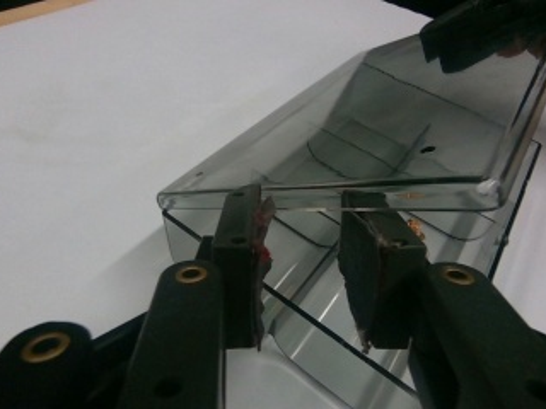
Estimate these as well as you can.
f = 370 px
- how far is the point at (296, 282) from the point at (461, 234) in real life
a: 3 inches b: 4 inches c: 7 inches
- b
- how far is the point at (176, 292) from the point at (319, 77) in real life
a: 11 inches b: 21 inches
- a
- how far is the point at (43, 40) from the point at (301, 69) in real life
a: 9 inches b: 5 inches
- a
- From where the camera sits, does the point at (319, 77) lie nearer than the point at (176, 292)?
a: No b: Yes
- a
- How far off is the point at (301, 69) from whoever took this picture?
a: 7 inches b: 13 inches
- b
- The point at (183, 312) or the point at (296, 282), farther from camera?
a: the point at (183, 312) b: the point at (296, 282)
- b
